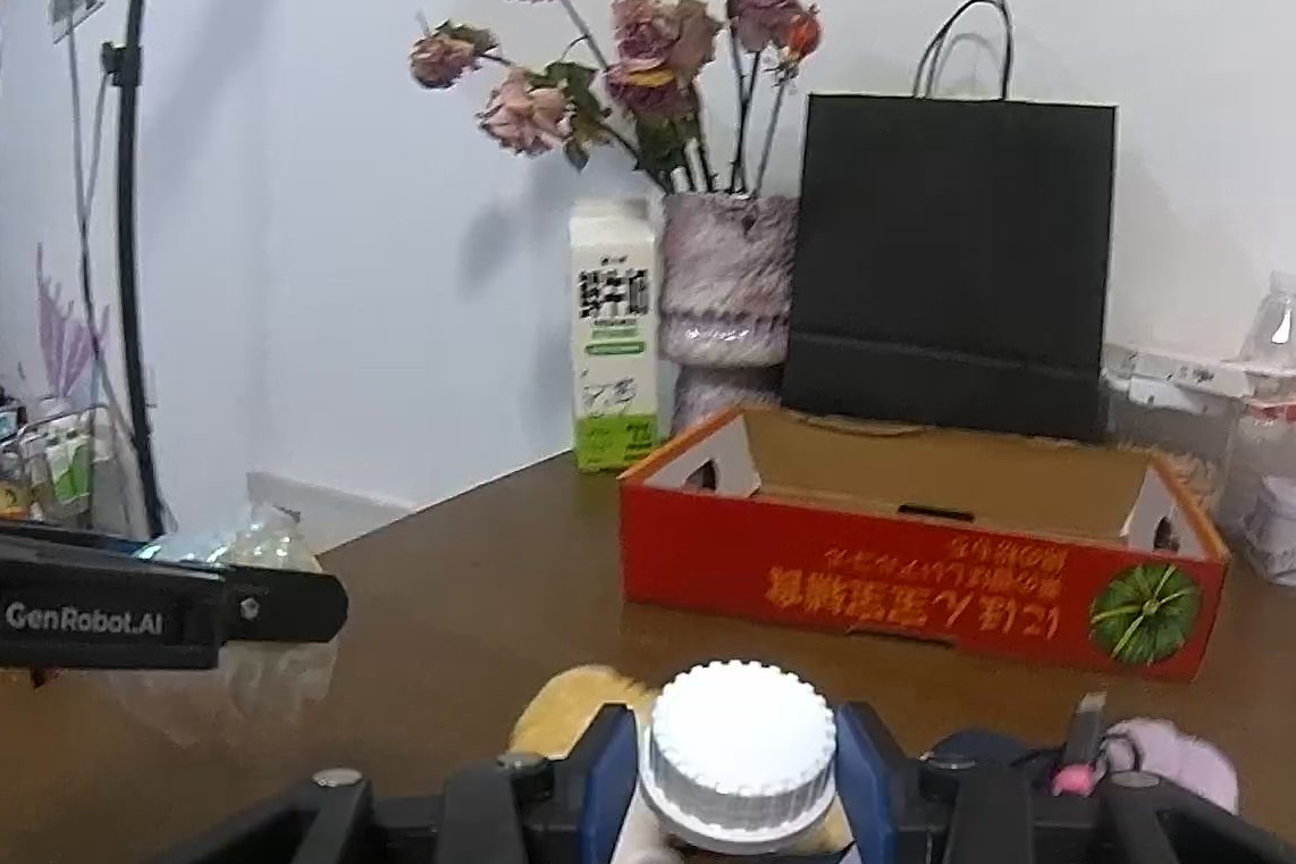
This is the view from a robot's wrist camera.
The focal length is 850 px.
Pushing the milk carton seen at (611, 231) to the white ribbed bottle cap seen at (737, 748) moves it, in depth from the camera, closer
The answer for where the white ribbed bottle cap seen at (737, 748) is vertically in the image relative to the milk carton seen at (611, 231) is down.
